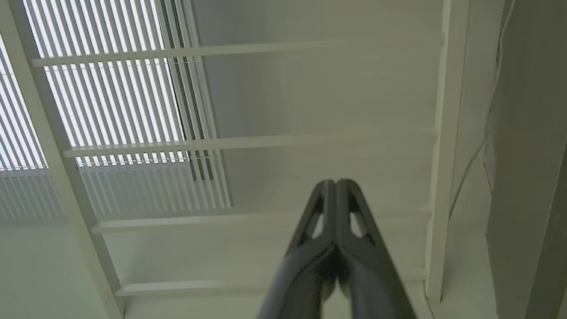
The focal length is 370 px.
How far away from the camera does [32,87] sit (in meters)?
0.741

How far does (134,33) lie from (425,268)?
879 mm

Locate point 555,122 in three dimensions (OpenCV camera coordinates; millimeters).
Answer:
(487, -67, 599)

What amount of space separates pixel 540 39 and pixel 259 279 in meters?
0.828

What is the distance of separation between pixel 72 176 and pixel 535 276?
102.4cm

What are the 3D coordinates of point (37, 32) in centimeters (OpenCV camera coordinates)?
(-48.1, -24.9, 76.0)

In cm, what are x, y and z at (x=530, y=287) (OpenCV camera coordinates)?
(55.6, 29.2, 75.8)

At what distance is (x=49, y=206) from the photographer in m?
1.097

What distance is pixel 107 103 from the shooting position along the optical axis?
2.703ft

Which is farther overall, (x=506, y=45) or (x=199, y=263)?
(x=199, y=263)

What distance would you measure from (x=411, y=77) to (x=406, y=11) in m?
0.136

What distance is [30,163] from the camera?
3.417ft

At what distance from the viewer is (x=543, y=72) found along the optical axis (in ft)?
1.860

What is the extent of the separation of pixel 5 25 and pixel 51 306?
0.709m

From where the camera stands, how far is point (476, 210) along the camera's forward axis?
987 millimetres

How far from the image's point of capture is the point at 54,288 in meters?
1.023

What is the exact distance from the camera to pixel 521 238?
27.96 inches

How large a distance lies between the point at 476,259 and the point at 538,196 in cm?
36.6

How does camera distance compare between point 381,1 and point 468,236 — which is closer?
point 381,1

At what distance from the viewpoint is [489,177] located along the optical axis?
2.596ft

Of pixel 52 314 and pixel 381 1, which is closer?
pixel 381 1
